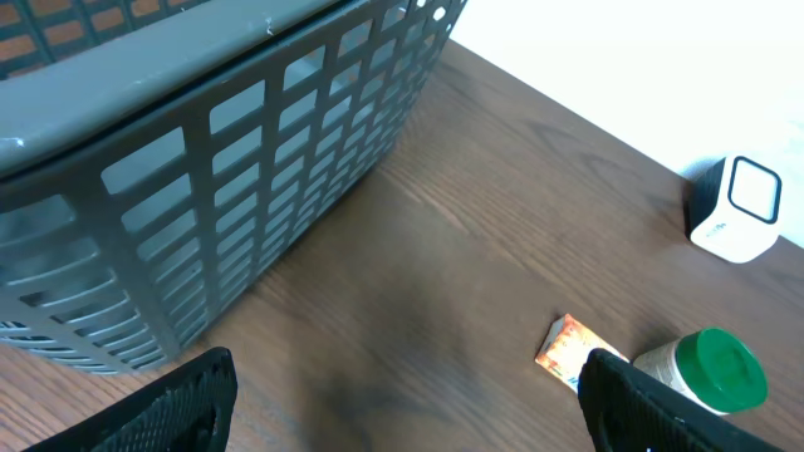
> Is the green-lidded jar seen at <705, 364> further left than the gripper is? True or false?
false
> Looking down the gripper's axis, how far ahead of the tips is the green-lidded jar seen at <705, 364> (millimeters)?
178 millimeters
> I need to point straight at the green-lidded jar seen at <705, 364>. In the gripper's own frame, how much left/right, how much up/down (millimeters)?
right by 247 millimeters, down by 176 millimeters
